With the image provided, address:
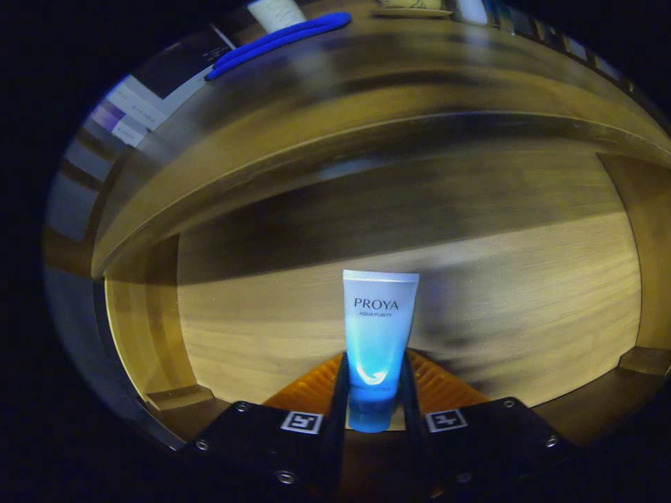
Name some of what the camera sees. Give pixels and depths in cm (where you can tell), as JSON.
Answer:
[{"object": "countertop", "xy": [366, 118]}, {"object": "white-and-blue cosmetic tube", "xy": [377, 343], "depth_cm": 10.9}, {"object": "open wooden drawer", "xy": [548, 293], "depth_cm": 10.6}]

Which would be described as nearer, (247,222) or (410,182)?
(410,182)

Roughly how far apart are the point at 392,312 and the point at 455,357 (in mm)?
73

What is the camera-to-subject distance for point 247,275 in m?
0.193

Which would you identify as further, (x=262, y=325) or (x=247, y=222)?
(x=247, y=222)

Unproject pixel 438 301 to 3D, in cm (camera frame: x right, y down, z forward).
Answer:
(6.7, 3.8, 13.6)

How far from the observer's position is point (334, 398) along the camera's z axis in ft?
0.281

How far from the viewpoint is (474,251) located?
0.133 meters

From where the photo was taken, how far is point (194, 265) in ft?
0.735

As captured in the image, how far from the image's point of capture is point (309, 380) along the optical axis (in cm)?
10.5

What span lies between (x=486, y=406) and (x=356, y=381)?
7.7cm

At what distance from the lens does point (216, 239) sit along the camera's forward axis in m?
0.217

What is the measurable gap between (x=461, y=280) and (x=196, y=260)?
257mm

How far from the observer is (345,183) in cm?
17.7

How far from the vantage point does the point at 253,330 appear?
0.181 metres

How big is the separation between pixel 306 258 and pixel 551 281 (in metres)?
0.187

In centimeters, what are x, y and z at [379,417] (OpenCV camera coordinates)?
(2.2, 12.1, 10.6)

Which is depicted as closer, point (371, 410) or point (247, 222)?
point (371, 410)
